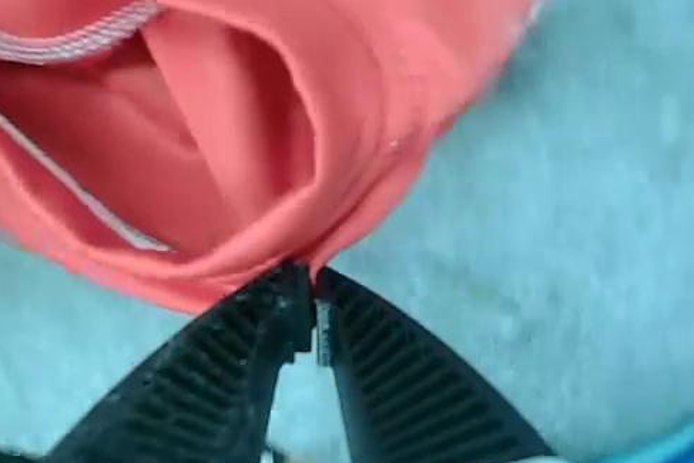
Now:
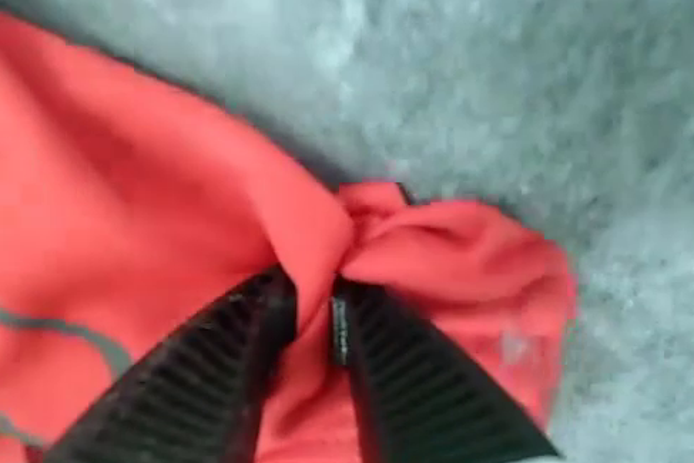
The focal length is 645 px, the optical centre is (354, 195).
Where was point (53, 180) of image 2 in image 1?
out of view
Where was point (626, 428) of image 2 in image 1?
[507, 217]
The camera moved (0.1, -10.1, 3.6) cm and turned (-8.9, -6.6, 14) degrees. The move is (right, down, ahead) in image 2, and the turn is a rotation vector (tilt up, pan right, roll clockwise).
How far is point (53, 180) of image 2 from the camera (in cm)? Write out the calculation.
In image 1: out of view, so can't triangulate
Depth: about 11.3 cm
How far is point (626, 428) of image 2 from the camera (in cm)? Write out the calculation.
In image 1: (507, 217)
Lens distortion: small
With the camera's turn undone = (507, 217) rotated by (8.9, 6.6, -14) degrees = (578, 67)
Disparity in y = 67 - 428 = -361 px
Pixels from centre = 67 - 195 = -128 px
Depth = (focal length * move down - pixels from centre * move ahead) / disparity = (645 * (-10.1) - (-128) * 3.6) / (-361) = (-6514.5 - (-460.8)) / (-361) = -6053.7 / (-361) = 16.8 cm
